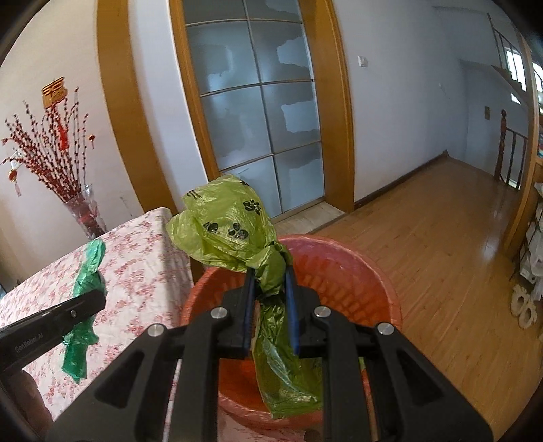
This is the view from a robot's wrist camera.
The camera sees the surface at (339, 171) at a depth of one hundred fifty-five centimetres.
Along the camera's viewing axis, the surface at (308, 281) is thirty-eight centimetres out.
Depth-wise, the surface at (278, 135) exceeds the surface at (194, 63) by forty-nine centimetres.
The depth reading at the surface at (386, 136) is one hundred fifty-three centimetres.
